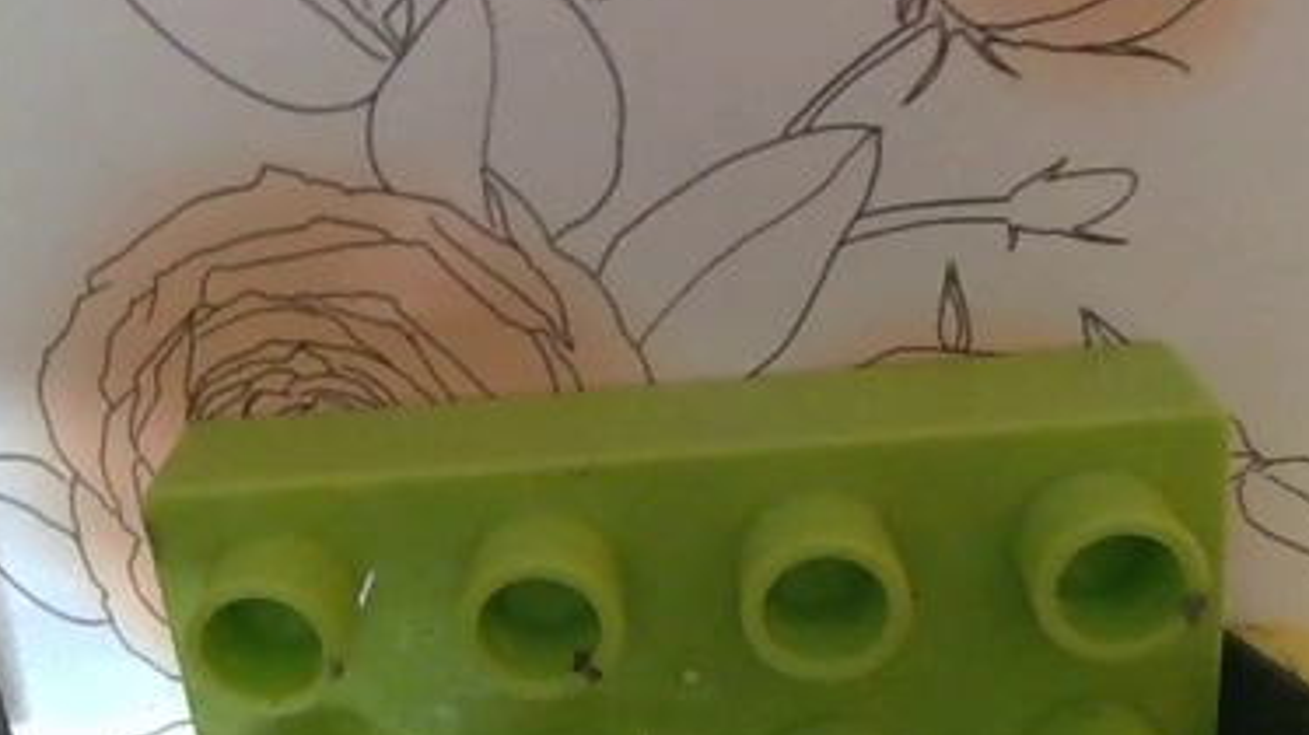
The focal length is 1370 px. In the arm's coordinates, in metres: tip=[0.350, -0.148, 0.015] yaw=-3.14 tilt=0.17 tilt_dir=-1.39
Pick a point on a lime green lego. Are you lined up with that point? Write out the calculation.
Lime green lego: pixel (831, 631)
Going straight down, the gripper lands at: (584, 696)
Offset right in the image ≈ 0.015 m
Offset up in the image ≈ 0.012 m
Image right, in the arm's axes = (cos(yaw), sin(yaw)) = (cos(-3.14), sin(-3.14)) = (-1.000, -0.002)
Image up, in the arm's axes = (-sin(yaw), cos(yaw)) = (0.002, -1.000)
Move = offset right * image right + offset up * image up = 0.015 * (-1.000, -0.002) + 0.012 * (0.002, -1.000) = (-0.015, -0.012) m
Goal = tip + move = (0.350, -0.148) + (-0.015, -0.012) = (0.335, -0.160) m
Distance to move = sqrt((-0.015)^2 + (-0.012)^2) = 0.019 m
Lined up (within 0.02 m)? 0.019 < 0.02, so yes
